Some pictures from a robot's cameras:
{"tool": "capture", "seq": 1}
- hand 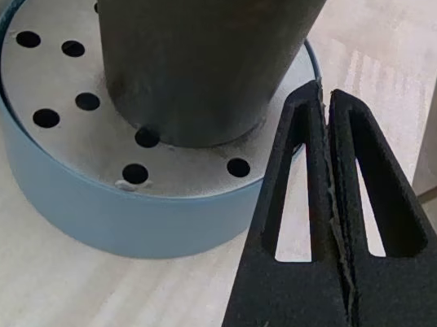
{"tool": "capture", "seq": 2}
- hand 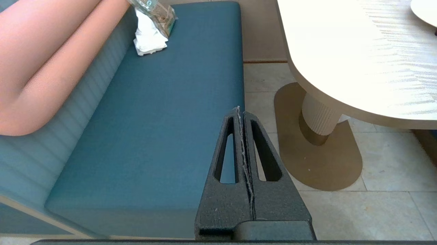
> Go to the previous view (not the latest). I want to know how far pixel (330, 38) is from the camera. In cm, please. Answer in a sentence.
Pixel (330, 38) sits 29.6 cm from the camera.
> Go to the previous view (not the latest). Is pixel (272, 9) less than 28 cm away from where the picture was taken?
yes
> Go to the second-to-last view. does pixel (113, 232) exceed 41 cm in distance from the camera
no
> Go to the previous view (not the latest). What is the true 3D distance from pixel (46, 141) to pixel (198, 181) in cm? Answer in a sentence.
The distance of pixel (46, 141) from pixel (198, 181) is about 4.9 cm.
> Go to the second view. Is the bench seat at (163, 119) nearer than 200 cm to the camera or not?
yes
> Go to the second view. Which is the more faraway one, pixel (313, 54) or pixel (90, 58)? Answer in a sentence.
For pixel (313, 54) versus pixel (90, 58), the deeper object is pixel (90, 58).
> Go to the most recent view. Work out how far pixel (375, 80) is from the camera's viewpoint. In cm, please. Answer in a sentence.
The range from the camera to pixel (375, 80) is 35.1 cm.
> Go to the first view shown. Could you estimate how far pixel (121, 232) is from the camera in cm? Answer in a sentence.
The distance between the camera and pixel (121, 232) comes out to 19.1 cm.
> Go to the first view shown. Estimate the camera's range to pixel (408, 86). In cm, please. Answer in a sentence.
The range from the camera to pixel (408, 86) is 28.9 cm.
